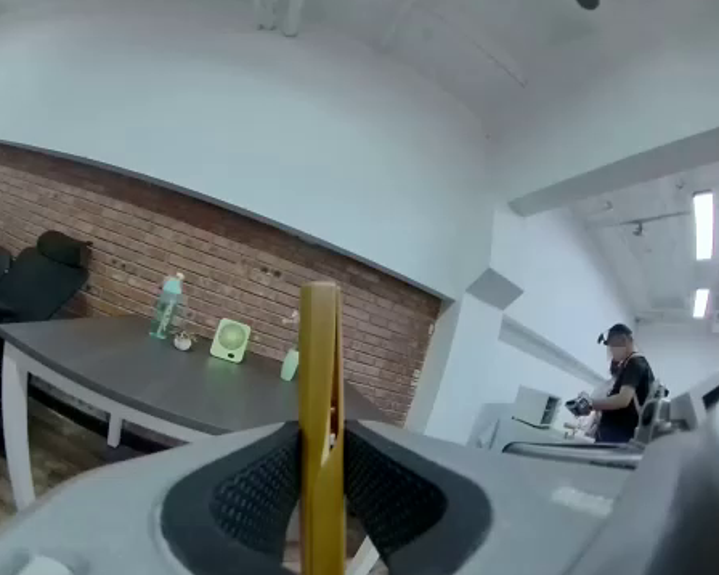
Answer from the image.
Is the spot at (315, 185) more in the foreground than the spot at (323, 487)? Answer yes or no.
no
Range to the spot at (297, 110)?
1.20 m
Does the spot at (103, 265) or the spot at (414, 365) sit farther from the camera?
the spot at (414, 365)
